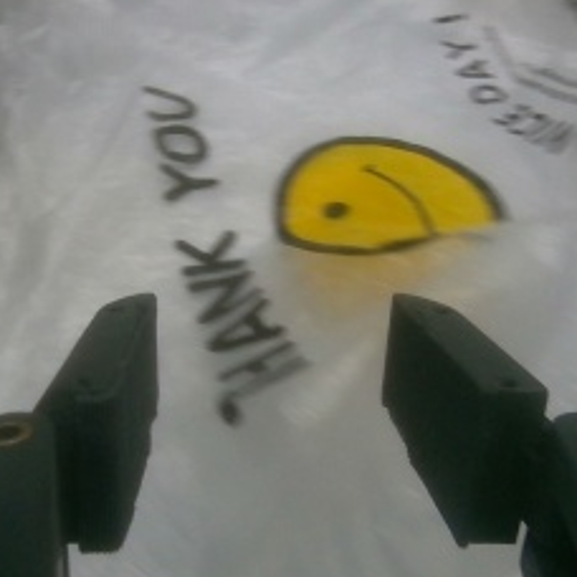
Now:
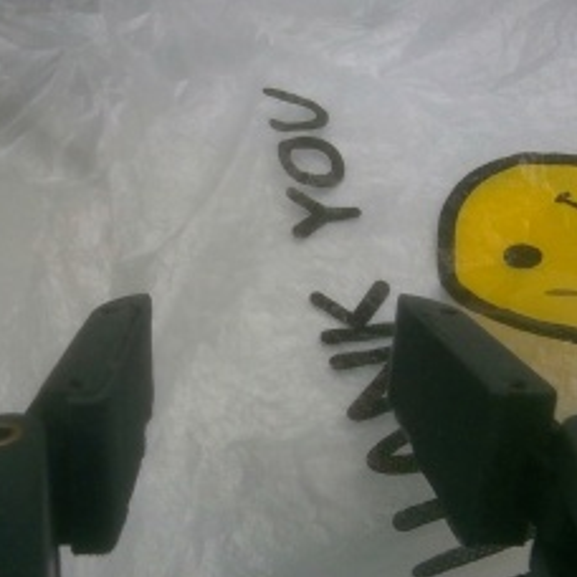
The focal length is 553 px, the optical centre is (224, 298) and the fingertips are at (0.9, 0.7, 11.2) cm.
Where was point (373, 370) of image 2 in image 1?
[220, 291]
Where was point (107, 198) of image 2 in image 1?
[14, 173]
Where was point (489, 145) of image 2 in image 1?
[318, 131]
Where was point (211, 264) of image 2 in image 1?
[97, 220]
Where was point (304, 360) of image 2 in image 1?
[168, 287]
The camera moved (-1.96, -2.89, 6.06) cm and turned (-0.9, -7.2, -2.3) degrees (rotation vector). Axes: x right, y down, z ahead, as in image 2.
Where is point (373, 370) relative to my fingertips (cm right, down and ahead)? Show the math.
Match in image 1: (220, 291)
Lens distortion: small
With the camera's turn undone = (220, 291) rotated by (0.9, 7.2, 2.3) degrees = (290, 283)
Parallax in y = 283 - 370 = -87 px
Pixels from centre = 283 - 298 = -15 px
Depth = (focal length · move down - pixels from centre · move ahead) / parallax = (553 · (-2.89) - (-15) · 6.06) / (-87) = (-1598.17 - (-90.9)) / (-87) = -1507.27 / (-87) = 17.3 cm
Right of the camera = (x - centre x) · depth / focal length = (373 - 224) · 17.3 / 553 = 4.7 cm
Down from the camera = (y - centre y) · depth / focal length = (370 - 298) · 17.3 / 553 = 2.3 cm
Offset = (right, down, depth) - fingertips = (4.7, 2.3, 17.3) - (0.9, 0.7, 11.2) = (3.8, 1.6, 6.1) cm
Between the fingers? no
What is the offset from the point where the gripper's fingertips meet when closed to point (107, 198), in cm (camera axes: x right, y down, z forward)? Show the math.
Match in image 1: (14, 173)
Lens distortion: small
With the camera's turn undone = (14, 173) rotated by (0.9, 7.2, 2.3) degrees = (95, 162)
Parallax in y = 162 - 198 = -36 px
Pixels from centre = 162 - 298 = -136 px
Depth = (focal length · move down - pixels from centre · move ahead) / parallax = (553 · (-2.89) - (-136) · 6.06) / (-36) = (-1598.17 - (-824.16)) / (-36) = -774.01 / (-36) = 21.5 cm
Right of the camera = (x - centre x) · depth / focal length = (107 - 224) · 21.5 / 553 = -4.5 cm
Down from the camera = (y - centre y) · depth / focal length = (198 - 298) · 21.5 / 553 = -3.9 cm
Offset = (right, down, depth) - fingertips = (-4.5, -3.9, 21.5) - (0.9, 0.7, 11.2) = (-5.4, -4.6, 10.3) cm
Between the fingers? no
